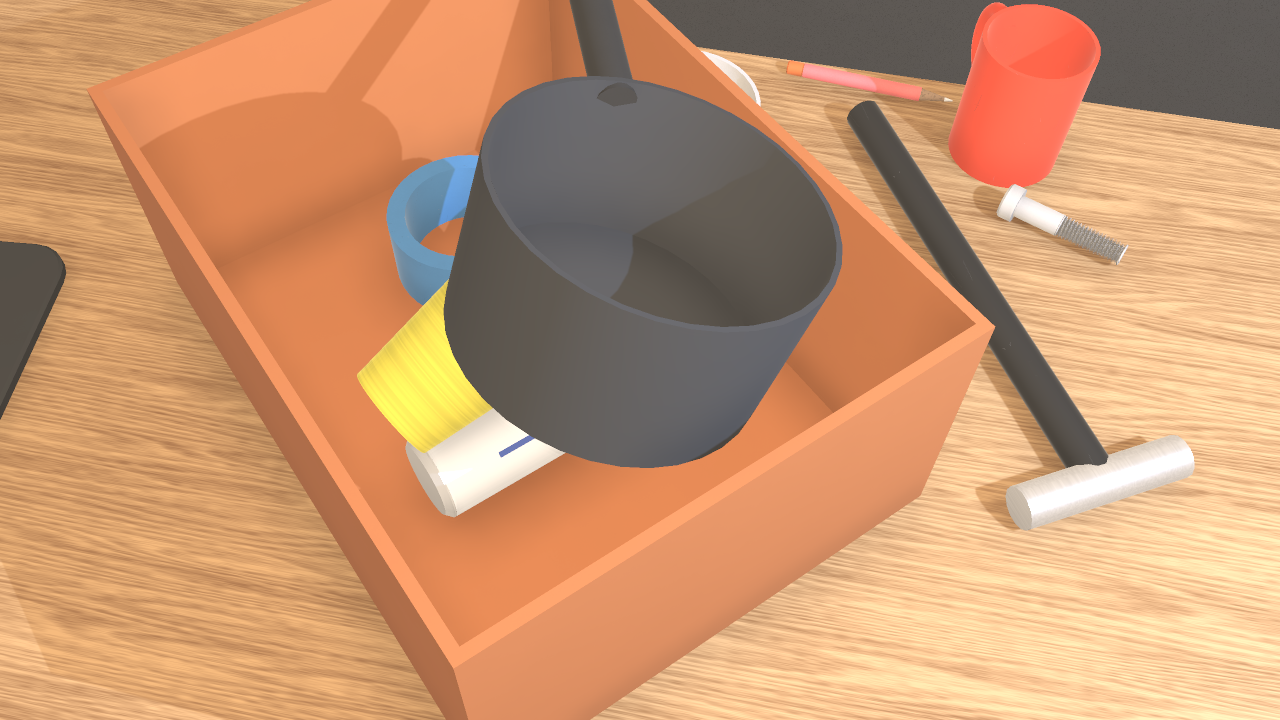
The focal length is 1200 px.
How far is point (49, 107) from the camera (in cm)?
89.0
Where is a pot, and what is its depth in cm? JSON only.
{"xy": [643, 241], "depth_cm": 65.6}
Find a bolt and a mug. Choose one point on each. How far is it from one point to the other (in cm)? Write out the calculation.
Bolt: pixel (1056, 223), depth ≈ 82.2 cm
Mug: pixel (1015, 106), depth ≈ 80.5 cm
Gap across the image ≈ 8.3 cm
Depth gap = 82.2 - 80.5 = 1.7 cm
Straight-line distance = √(gap across the image² + depth gap²) = √(8.3² + 1.7²) = 8.5 cm
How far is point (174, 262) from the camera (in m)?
0.727
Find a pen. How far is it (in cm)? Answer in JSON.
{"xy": [862, 82], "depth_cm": 91.2}
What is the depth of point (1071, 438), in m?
0.717
